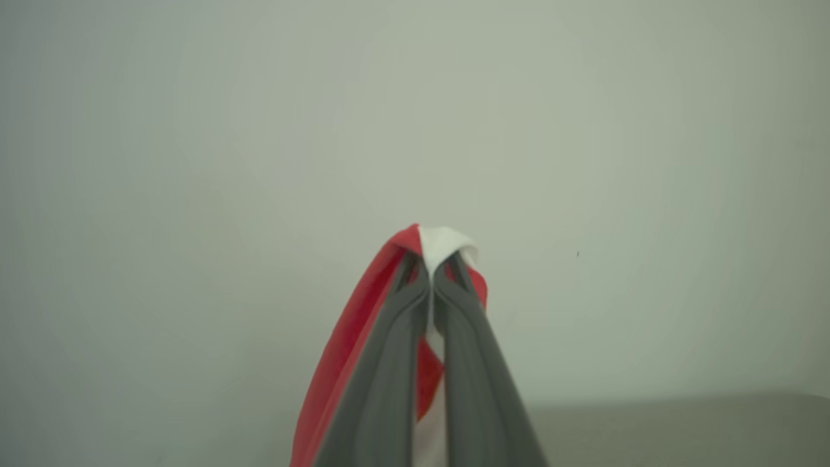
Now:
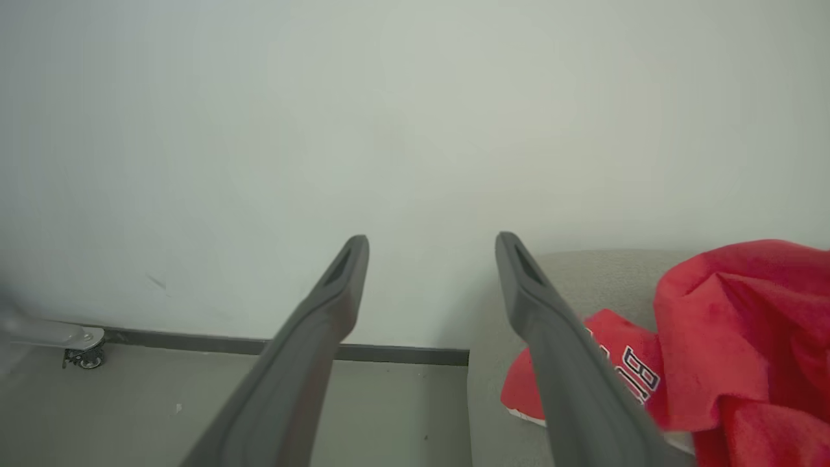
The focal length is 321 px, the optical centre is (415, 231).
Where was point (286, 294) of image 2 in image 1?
[140, 436]
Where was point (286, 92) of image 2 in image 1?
[165, 262]
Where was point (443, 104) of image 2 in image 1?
[297, 279]
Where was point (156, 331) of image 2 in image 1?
out of view
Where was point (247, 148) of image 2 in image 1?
[121, 301]
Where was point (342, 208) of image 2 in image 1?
[207, 355]
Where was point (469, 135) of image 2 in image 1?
[319, 301]
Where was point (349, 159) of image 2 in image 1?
[216, 315]
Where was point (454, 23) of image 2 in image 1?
[304, 229]
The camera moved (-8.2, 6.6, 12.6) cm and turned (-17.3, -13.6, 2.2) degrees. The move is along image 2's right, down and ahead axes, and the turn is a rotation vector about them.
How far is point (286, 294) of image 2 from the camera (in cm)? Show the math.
Match in image 1: (140, 436)
Lens distortion: too large to triangulate
Depth by eye ≈ 52.4 cm
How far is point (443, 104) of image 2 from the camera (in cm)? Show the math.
Match in image 1: (297, 279)
Lens distortion: small
With the camera's turn undone = (297, 279) rotated by (17.3, 13.6, -2.2) degrees = (378, 184)
Shift in y = 184 − 104 = 80 px
Pixels from centre = 184 − 231 = -47 px
Depth = (focal length × move down − pixels from centre × move ahead) / shift = (321 × 6.6 − (-47) × 12.6) / 80 = (2118.6 − (-592.2)) / 80 = 2710.8 / 80 = 33.9 cm
